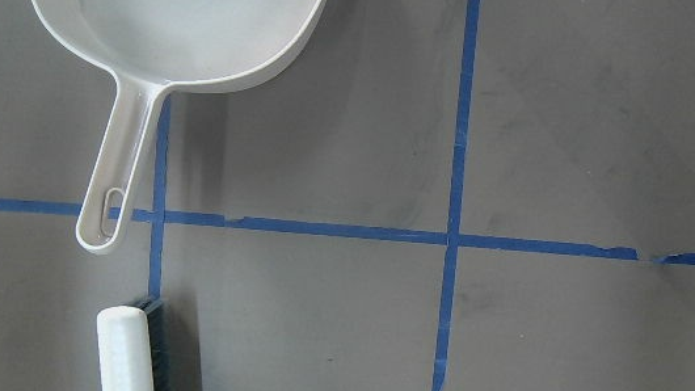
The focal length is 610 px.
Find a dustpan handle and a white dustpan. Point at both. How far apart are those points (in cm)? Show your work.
Dustpan handle: pixel (131, 129), depth ≈ 43.2 cm
White dustpan: pixel (165, 33), depth ≈ 48.9 cm
Difference in the image plane ≈ 9.2 cm
Depth difference = 48.9 − 43.2 = 5.7 cm
Distance = √(difference in the image plane² + depth difference²) = √(9.2² + 5.7²) = 10.8 cm
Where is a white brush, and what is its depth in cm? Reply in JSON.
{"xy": [122, 326], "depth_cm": 45.2}
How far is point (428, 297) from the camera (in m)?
0.505
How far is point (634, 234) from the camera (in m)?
0.499
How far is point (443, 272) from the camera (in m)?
0.503
